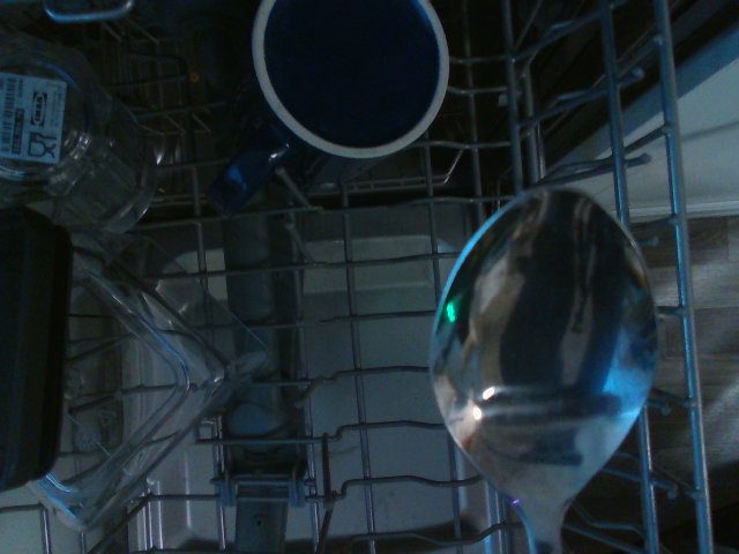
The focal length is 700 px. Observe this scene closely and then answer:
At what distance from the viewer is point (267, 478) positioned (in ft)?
1.308

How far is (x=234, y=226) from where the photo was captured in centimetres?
39.0

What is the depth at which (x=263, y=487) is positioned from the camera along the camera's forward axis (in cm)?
40.0

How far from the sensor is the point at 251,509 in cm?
40.1
